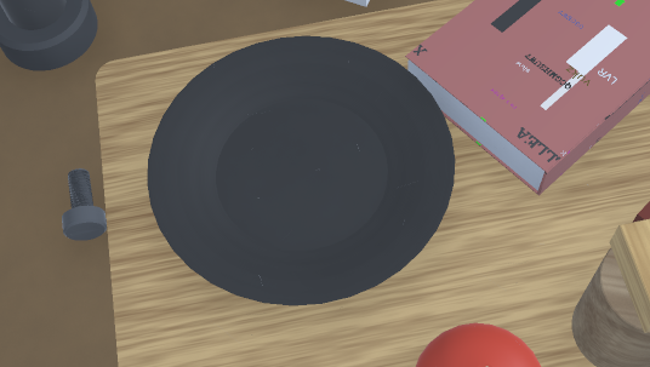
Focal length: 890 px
How far away does the book at (562, 50) sit from the point where this was shot? Give it in cm. Number only. -> 66.0
How far away does the plate at (301, 170) sit from the point where this was shot? Give it in cm. Number only. -> 65.9
How far away does point (434, 152) sit from the point where this was shot? Give it in cm. Number only. -> 64.6
How far away does the bolt at (83, 210) sit from the point where this was shot? Give it in cm. Number only. -> 62.2
How far away does point (582, 57) sit from the point where this was shot? Give it in cm. Number only. -> 65.6
